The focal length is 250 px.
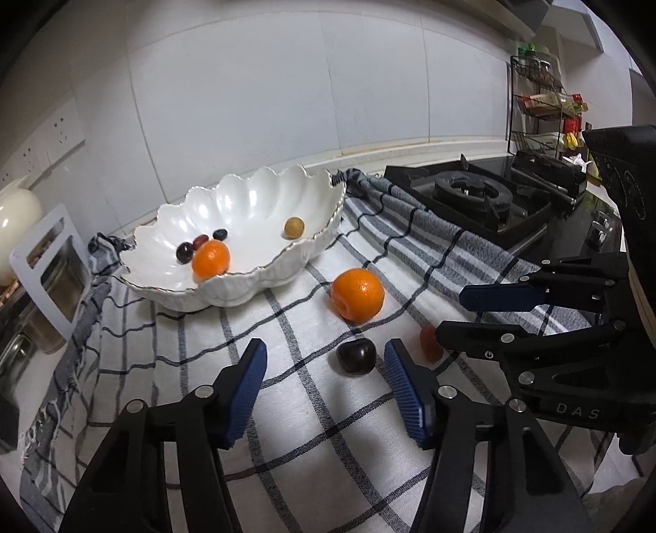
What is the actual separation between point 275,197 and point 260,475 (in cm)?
36.1

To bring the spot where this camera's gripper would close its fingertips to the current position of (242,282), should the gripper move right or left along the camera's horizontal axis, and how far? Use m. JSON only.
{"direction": "left", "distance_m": 0.062}

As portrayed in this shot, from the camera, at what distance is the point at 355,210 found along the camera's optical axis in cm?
33.2

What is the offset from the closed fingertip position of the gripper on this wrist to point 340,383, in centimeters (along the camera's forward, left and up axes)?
(4.3, -1.2, -4.2)

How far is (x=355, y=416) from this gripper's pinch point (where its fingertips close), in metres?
0.067

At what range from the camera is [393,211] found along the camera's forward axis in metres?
0.308

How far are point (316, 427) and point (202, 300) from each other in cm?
13.4

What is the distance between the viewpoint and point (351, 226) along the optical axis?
33.6 cm

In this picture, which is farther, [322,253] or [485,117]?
[485,117]

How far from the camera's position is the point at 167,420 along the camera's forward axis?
0.060 metres

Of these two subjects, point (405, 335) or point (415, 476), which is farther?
point (405, 335)

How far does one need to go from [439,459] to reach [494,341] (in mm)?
80

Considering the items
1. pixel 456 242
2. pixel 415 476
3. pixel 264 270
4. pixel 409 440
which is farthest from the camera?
pixel 456 242

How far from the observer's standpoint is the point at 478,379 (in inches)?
6.11

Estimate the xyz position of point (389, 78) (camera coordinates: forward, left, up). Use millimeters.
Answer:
(390, -135, 415)

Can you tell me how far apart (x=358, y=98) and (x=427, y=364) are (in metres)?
0.474

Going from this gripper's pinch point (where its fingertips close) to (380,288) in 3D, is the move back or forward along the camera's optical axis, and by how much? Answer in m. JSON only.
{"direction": "forward", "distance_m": 0.070}

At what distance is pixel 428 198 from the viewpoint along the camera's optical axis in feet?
0.896

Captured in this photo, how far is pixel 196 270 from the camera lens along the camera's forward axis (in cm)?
24.8

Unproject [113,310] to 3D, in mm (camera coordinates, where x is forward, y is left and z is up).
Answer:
(251, 287, -44)

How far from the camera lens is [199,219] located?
1.150 ft

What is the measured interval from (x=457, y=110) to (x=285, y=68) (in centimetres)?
47.2

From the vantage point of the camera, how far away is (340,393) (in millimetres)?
168

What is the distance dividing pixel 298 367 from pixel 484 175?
16.48 inches

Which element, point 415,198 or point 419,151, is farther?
point 419,151

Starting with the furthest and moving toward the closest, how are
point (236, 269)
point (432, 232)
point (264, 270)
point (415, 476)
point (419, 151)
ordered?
point (419, 151) → point (236, 269) → point (432, 232) → point (264, 270) → point (415, 476)

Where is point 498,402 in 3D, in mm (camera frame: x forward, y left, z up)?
(136, -128, -91)
